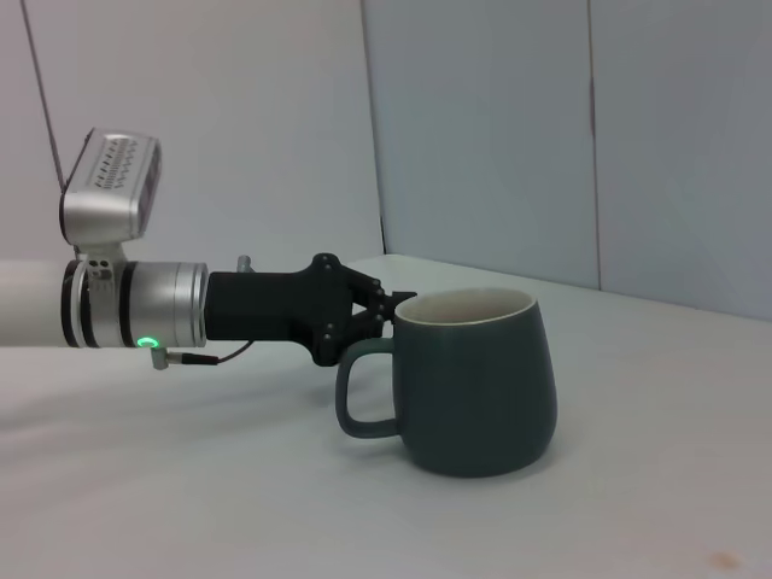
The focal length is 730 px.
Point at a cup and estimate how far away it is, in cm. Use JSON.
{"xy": [472, 375], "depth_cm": 39.3}
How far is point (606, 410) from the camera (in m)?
0.47
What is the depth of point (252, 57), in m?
0.93
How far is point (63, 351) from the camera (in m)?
0.74
